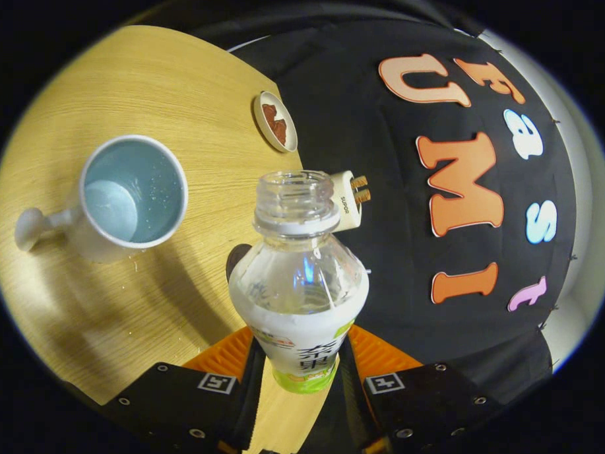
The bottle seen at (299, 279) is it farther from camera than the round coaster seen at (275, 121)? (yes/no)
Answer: no
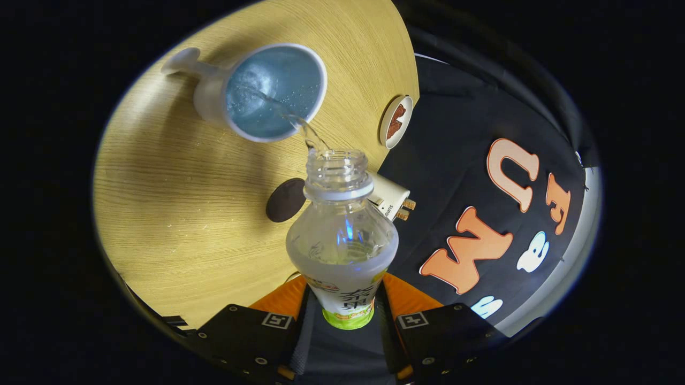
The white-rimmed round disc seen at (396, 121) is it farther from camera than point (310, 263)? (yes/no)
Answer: yes
